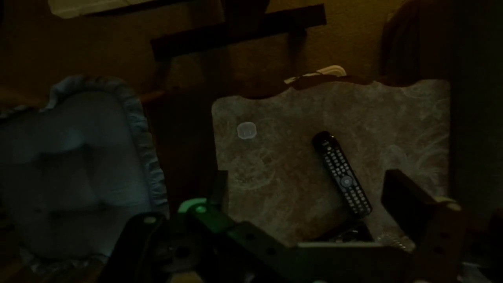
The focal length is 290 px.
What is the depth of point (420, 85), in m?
0.63
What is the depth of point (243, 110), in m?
0.61
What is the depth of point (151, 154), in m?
0.74
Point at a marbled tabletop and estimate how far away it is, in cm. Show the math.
Position in the image: (293, 167)
Opposite edges: (219, 168), (448, 164)
Size in pixels = sqrt((448 - 219)^2 + (168 - 164)^2) = 229 px
Physical size: about 52.5 cm
Depth = focal length * physical size / size in pixels = 290 * 52.5 / 229 = 66.5 cm
